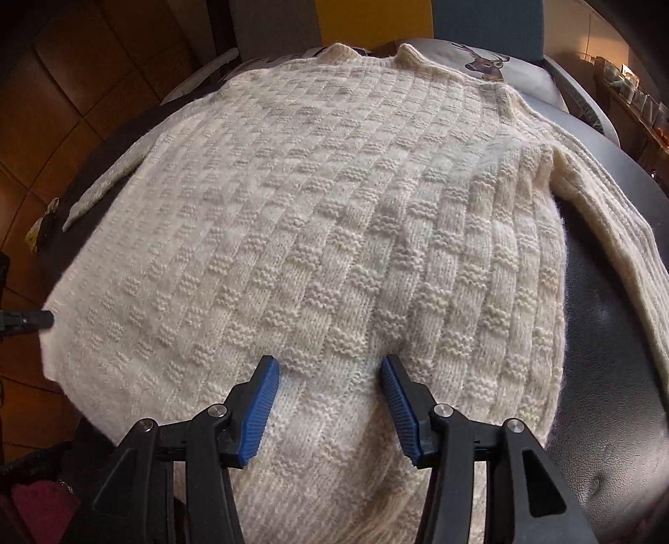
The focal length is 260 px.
Next: the cream basket-knit sweater located at (314,209) or the surface at (290,118), which is closer to the camera?
A: the cream basket-knit sweater located at (314,209)
B: the surface at (290,118)
Answer: A
Is the surface at (357,348) nearer to the camera than the surface at (442,396), or the other way round?
A: the surface at (442,396)
B: the surface at (357,348)
Answer: A
Estimate the camera's range to the surface at (253,297).
A: 9 in
B: 6 in
C: 15 in
D: 3 in
Answer: B
What's the depth of the surface at (305,209) in this frame?
A: 22 in
B: 6 in
C: 12 in
Answer: B
Please tell me the depth of the surface at (287,147) as seen from the camera.
A: 29 in
B: 15 in
C: 7 in
Answer: C
What's the depth of the surface at (237,154) in this frame?
A: 4 in
B: 8 in
Answer: B
